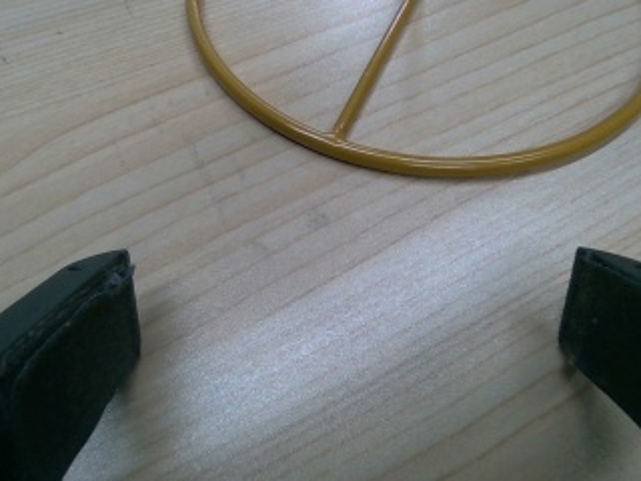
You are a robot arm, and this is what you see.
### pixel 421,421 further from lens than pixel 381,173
No.

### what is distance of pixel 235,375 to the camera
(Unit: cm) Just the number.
10.7

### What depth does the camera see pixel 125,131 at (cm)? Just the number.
13.8

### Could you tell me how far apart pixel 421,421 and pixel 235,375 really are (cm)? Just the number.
4.6

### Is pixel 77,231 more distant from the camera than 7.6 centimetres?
Yes.

